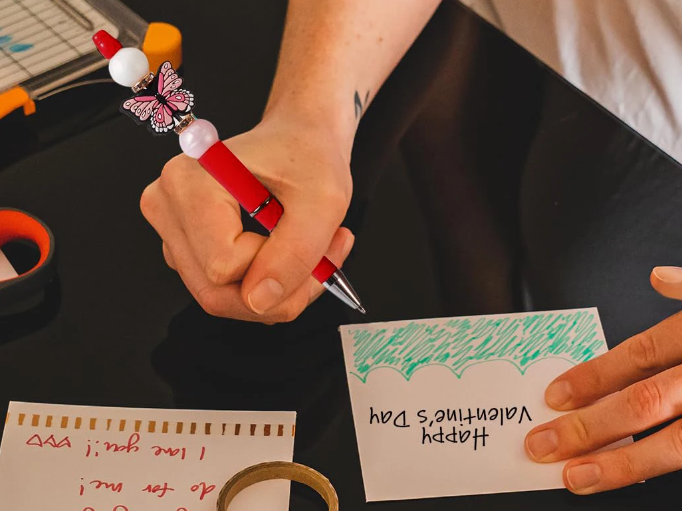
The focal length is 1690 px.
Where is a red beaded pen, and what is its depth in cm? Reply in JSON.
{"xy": [203, 143], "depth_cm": 67.1}
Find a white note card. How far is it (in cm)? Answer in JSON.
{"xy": [133, 506], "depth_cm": 64.8}
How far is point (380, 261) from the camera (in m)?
0.75
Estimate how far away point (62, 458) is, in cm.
66.1
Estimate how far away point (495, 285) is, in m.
0.74
